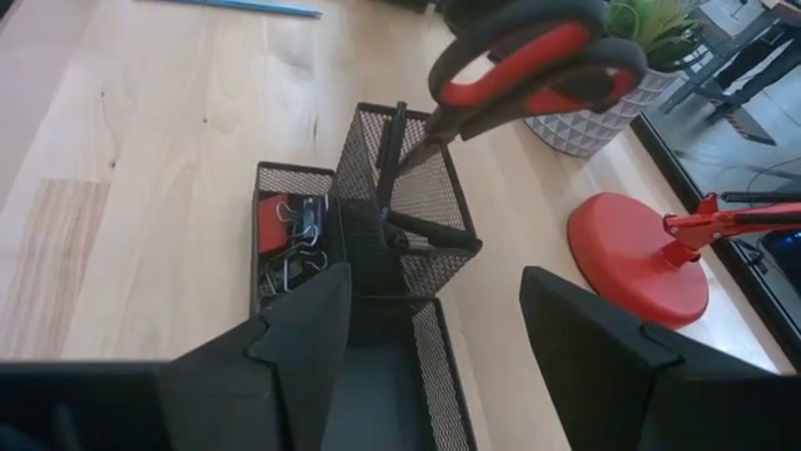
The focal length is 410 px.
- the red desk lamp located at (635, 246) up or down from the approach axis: Down.
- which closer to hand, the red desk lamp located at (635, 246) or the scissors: The scissors.
